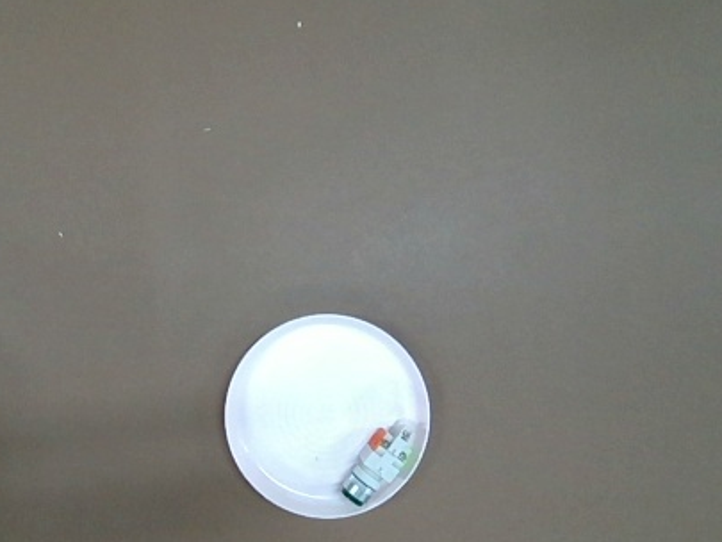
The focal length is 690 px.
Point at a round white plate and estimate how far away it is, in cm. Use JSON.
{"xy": [323, 382], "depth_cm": 63.4}
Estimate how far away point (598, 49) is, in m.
0.624
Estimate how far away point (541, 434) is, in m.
0.630
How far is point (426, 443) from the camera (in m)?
0.631
